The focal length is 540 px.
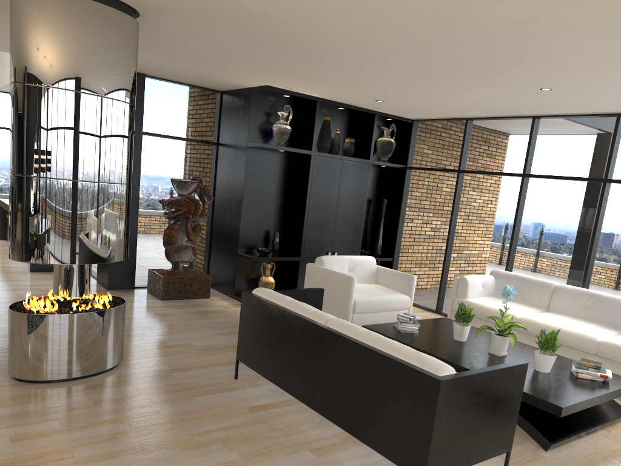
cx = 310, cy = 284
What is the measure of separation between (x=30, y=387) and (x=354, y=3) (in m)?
3.38

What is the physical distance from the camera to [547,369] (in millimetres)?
4358

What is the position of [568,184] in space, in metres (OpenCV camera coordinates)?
(3.00, -1.16, 6.22)

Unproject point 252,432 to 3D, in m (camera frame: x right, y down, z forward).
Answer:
(-0.38, 0.98, 3.53)

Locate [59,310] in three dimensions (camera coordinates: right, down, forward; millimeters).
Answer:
(-1804, 187, 3852)

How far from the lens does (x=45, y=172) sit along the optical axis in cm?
361

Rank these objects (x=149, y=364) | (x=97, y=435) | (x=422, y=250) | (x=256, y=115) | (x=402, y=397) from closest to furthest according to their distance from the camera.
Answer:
(x=402, y=397) → (x=97, y=435) → (x=149, y=364) → (x=256, y=115) → (x=422, y=250)

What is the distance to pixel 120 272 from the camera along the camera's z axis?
6976 mm

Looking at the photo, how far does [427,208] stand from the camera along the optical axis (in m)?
7.89

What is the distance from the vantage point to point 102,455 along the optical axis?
3.06 meters

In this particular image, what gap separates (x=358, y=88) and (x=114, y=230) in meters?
3.31

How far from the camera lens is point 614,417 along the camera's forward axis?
4318 millimetres

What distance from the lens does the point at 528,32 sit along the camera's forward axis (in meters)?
3.40

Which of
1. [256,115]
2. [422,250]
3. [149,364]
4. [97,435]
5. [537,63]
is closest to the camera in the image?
[97,435]

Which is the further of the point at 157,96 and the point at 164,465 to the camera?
the point at 157,96

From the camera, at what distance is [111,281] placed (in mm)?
6929

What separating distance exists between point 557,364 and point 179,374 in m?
3.22

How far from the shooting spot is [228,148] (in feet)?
23.7

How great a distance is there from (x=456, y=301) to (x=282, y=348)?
3.16 m

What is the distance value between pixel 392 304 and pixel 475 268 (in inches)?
76.1

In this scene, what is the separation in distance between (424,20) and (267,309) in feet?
7.26

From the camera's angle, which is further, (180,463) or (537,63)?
(537,63)

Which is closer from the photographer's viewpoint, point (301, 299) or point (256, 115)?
point (301, 299)
